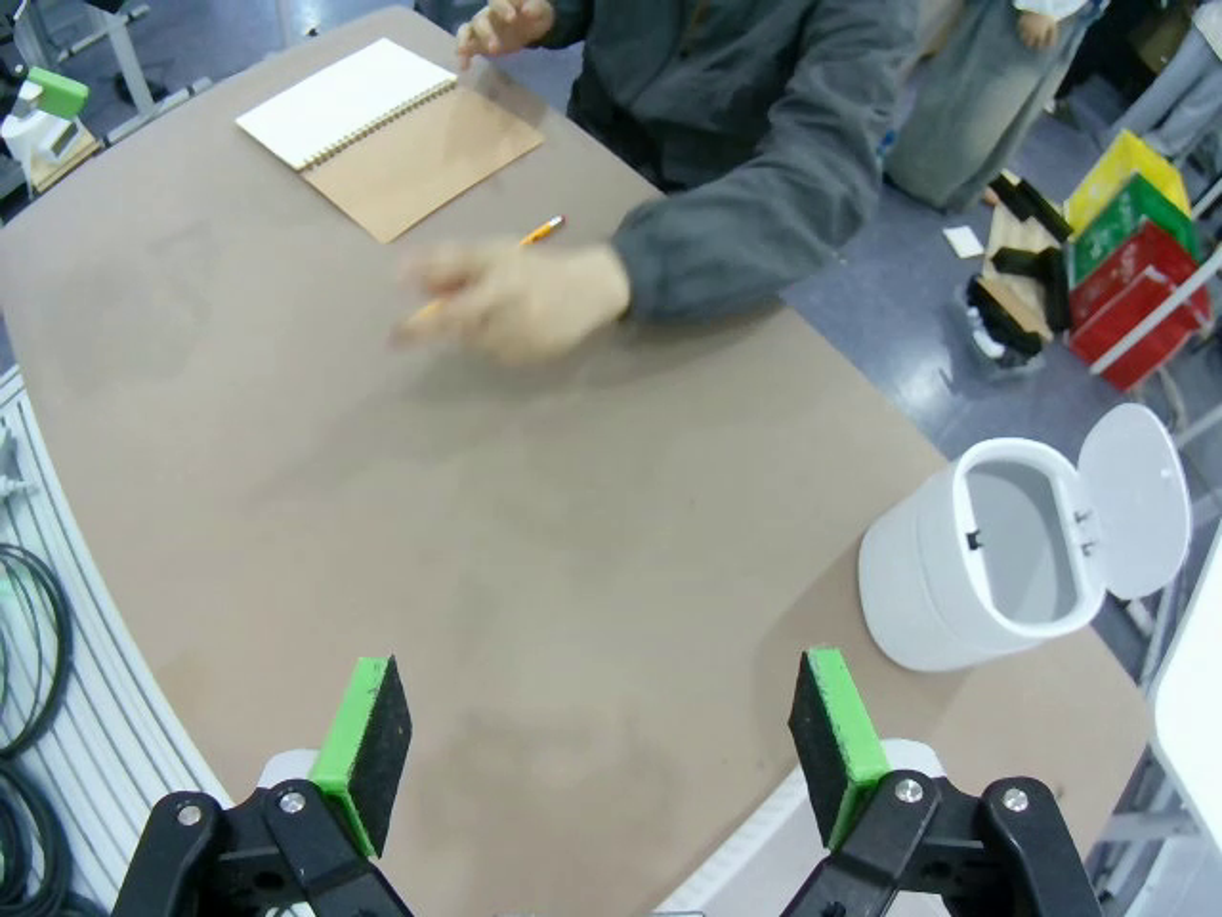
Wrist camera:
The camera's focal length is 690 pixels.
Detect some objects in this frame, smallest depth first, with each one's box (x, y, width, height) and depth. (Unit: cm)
1. white trash bin: [859, 405, 332, 266], 46.9 cm
2. spiral notebook: [237, 38, 305, 205], 61.7 cm
3. red box: [1067, 222, 145, 168], 154.5 cm
4. green box: [1069, 174, 132, 113], 164.4 cm
5. yellow box: [1064, 130, 127, 105], 185.7 cm

